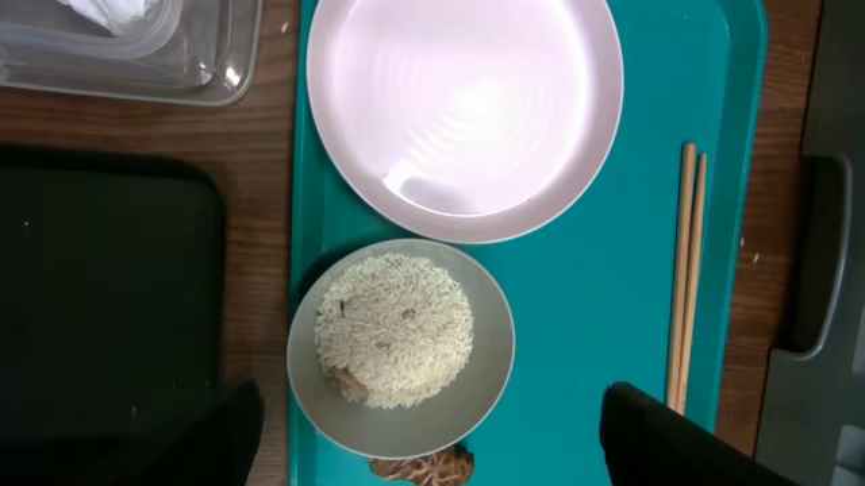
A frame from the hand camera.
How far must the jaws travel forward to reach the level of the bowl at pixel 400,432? roughly 10.8cm
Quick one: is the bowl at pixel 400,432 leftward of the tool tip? yes
